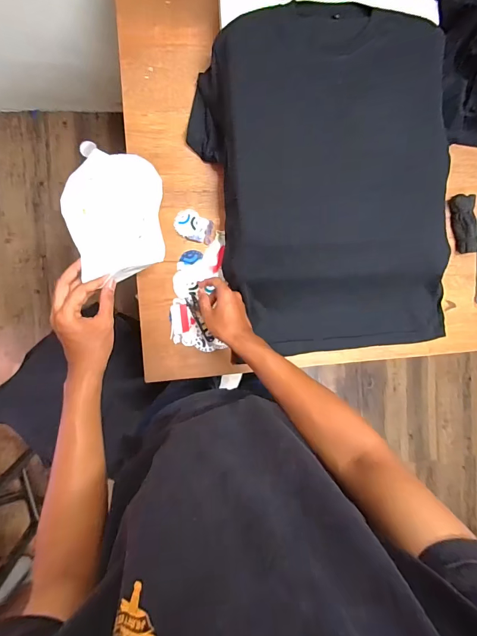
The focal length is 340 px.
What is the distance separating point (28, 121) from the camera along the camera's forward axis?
1308 mm

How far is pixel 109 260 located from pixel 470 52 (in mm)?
778

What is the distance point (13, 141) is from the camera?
51.53 inches

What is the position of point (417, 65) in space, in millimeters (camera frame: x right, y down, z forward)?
(300, -424, 547)

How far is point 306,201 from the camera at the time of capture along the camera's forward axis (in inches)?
24.77

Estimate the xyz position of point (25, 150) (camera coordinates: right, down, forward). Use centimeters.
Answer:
(-86.2, -67.8, 130.8)

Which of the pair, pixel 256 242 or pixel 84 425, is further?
pixel 256 242

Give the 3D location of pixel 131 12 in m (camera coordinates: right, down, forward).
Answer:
(-0.207, -0.591, 0.614)

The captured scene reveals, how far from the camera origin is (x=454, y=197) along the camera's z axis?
72.1 cm

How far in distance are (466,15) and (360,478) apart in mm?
825

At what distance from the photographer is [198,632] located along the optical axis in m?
0.23

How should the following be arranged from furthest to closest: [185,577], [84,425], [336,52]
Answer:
[336,52], [84,425], [185,577]

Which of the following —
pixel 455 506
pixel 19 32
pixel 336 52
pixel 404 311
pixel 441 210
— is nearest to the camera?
pixel 336 52

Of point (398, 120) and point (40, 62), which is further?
point (40, 62)

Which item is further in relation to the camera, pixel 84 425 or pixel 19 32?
pixel 19 32

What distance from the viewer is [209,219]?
0.67 metres

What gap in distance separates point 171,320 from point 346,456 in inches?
16.24

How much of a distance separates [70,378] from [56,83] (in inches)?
64.67

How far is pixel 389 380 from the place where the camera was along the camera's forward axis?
62.96 inches

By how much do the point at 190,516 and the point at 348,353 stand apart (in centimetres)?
53.3

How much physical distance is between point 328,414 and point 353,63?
570 mm

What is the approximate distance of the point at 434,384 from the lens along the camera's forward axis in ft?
5.36

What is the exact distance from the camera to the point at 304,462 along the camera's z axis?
14.64 inches
